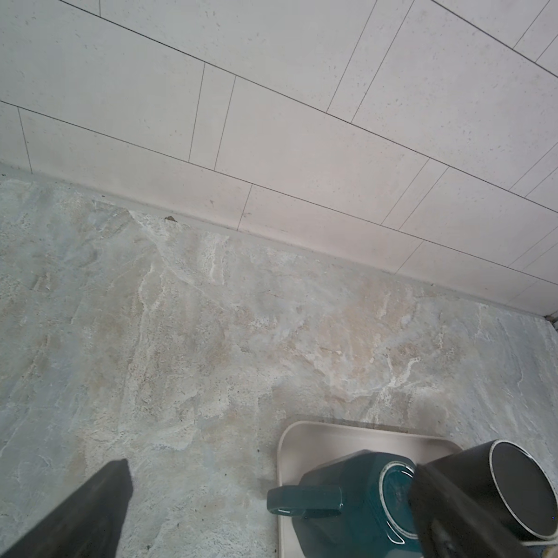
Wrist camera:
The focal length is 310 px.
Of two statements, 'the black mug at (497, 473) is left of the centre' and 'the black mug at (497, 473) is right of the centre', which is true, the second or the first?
the second

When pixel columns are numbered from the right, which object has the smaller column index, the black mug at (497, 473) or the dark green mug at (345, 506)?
the black mug

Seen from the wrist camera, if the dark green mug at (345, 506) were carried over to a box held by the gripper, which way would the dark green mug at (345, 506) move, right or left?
left

